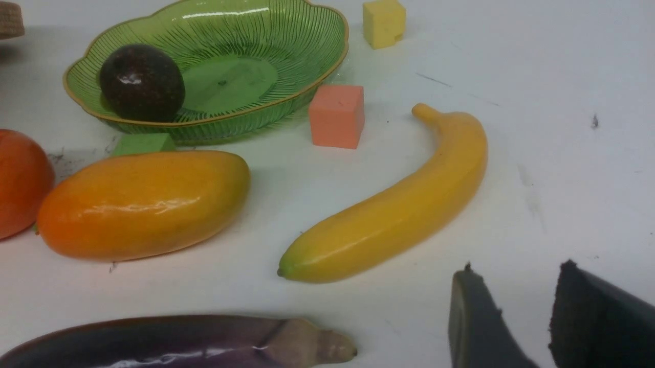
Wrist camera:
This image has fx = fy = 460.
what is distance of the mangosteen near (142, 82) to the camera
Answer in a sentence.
The range from the camera to the mangosteen near (142, 82) is 14.0 inches.
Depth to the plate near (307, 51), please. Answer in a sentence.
Along the camera's viewing axis, the plate near (307, 51) is 17.9 inches out.
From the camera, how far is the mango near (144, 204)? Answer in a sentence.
From the lens, the mango near (144, 204) is about 10.2 inches away.
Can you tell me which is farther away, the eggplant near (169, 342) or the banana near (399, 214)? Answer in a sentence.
Of the eggplant near (169, 342) and the banana near (399, 214), the one farther from the camera is the banana.
